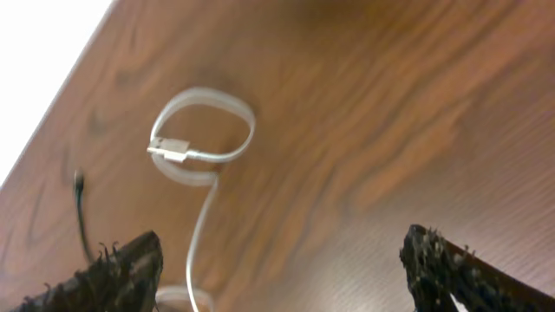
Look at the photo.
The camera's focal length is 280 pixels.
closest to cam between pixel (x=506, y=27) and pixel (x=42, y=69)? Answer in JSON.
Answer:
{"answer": "pixel (x=506, y=27)"}
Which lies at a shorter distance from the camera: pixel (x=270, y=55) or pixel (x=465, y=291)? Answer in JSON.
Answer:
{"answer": "pixel (x=465, y=291)"}
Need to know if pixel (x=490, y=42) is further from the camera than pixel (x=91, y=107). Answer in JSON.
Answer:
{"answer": false}
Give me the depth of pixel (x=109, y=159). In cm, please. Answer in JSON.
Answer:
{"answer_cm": 34.3}
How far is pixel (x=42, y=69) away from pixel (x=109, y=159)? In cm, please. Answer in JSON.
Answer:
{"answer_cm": 13.3}
